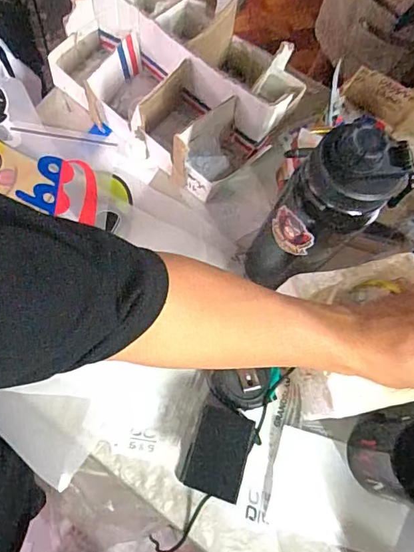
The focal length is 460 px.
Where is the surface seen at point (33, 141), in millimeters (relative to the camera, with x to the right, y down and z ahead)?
(-242, -186, 593)

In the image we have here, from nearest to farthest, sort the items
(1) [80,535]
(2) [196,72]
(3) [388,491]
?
1. (3) [388,491]
2. (2) [196,72]
3. (1) [80,535]

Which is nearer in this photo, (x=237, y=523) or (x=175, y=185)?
(x=237, y=523)

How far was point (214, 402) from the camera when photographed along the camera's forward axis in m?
0.543

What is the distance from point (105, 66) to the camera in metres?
0.606

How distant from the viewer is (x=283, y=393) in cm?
55.0

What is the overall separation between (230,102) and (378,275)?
269 mm

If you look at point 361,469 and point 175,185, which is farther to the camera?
point 175,185

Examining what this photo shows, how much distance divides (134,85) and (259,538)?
0.597 m

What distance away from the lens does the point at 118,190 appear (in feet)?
1.939

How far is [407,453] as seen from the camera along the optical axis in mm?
481

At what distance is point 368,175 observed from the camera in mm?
362

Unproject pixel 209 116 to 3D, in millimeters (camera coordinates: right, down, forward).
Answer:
(-1, -197, 558)

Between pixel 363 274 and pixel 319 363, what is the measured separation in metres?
0.121

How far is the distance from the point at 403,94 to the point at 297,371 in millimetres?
401

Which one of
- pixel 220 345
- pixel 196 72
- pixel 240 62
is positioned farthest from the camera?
pixel 240 62

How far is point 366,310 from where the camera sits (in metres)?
0.431

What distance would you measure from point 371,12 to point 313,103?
0.484 meters

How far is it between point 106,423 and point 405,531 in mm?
328

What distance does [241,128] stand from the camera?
598mm

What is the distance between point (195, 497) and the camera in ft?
1.646

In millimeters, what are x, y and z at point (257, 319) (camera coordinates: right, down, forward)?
(35, 33, 366)

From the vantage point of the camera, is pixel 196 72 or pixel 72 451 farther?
pixel 196 72
